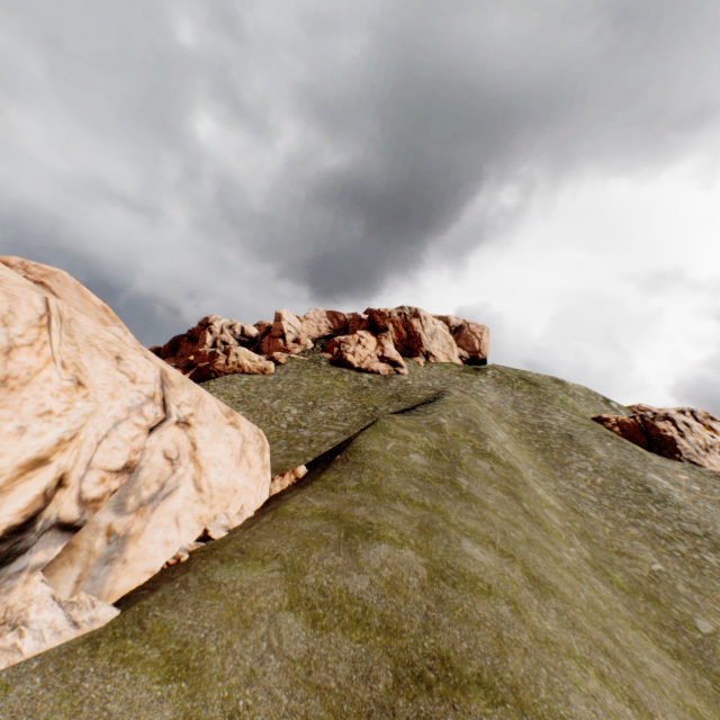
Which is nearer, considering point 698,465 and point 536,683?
point 536,683

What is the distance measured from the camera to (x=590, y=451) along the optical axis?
3512 cm

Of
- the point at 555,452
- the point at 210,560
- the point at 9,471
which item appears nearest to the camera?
the point at 9,471

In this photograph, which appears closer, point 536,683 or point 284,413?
point 536,683

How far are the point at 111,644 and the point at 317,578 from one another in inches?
194

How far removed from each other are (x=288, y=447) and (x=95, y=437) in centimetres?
2255

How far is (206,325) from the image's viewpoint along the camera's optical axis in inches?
2726

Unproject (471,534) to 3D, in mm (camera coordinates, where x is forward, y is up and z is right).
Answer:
(14258, -6928, 4433)

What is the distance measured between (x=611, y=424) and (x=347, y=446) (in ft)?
141

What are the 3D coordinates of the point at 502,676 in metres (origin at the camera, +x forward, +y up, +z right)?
(8.30, -7.31, 3.28)

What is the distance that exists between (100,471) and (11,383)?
10.5 feet

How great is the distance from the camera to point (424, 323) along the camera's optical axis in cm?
6794

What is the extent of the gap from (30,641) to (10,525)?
256cm

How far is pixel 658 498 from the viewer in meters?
27.0

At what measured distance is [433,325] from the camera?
70125mm

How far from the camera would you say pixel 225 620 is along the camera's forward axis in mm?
8562

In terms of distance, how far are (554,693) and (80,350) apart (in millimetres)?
13979

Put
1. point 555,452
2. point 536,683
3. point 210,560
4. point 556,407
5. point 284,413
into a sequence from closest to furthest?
point 536,683, point 210,560, point 555,452, point 284,413, point 556,407

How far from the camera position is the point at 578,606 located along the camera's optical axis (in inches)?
498

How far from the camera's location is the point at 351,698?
7.66 m

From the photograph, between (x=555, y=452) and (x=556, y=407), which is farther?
(x=556, y=407)

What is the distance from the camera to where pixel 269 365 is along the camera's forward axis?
5162cm

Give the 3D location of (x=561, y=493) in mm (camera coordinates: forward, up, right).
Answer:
(24922, -9229, 13980)
